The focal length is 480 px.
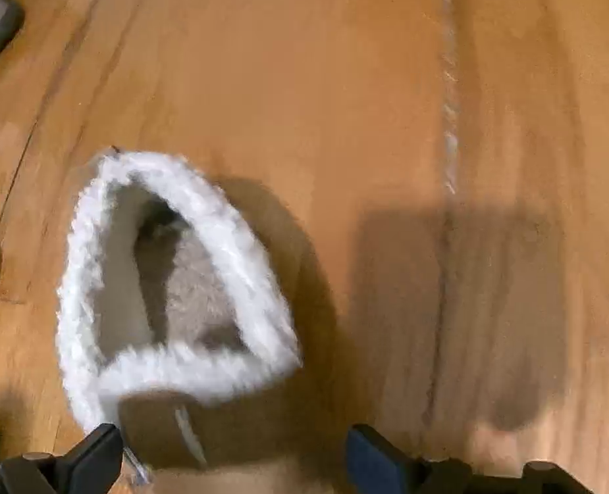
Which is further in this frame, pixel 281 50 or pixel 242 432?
pixel 281 50

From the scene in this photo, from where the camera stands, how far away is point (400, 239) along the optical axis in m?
0.285

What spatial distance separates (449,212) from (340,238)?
0.218 ft

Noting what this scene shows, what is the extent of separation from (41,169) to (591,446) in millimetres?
471

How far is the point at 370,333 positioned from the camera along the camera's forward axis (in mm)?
269

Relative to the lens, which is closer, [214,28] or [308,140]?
[308,140]

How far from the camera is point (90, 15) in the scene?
492 mm

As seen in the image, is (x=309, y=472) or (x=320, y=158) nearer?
(x=309, y=472)

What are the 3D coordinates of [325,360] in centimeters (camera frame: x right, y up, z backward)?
(1.2, -6.1, -26.8)

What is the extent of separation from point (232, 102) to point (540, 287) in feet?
0.820

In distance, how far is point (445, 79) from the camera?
1.043 feet

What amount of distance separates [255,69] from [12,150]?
0.267 m

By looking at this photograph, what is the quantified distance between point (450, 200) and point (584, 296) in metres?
0.095

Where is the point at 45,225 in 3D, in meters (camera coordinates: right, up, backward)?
(-0.216, 0.023, -0.383)

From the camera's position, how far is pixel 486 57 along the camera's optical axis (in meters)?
0.316

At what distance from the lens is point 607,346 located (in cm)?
22.7

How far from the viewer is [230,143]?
0.351 m

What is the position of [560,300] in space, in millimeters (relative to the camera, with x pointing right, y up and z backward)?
(139, -24, -245)

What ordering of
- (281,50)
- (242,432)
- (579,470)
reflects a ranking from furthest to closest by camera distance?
(281,50)
(242,432)
(579,470)

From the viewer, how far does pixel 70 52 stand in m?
0.475

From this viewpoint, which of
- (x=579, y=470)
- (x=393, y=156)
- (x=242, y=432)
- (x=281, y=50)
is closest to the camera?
(x=579, y=470)

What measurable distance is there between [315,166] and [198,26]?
0.673ft

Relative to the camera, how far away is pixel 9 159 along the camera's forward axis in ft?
1.434
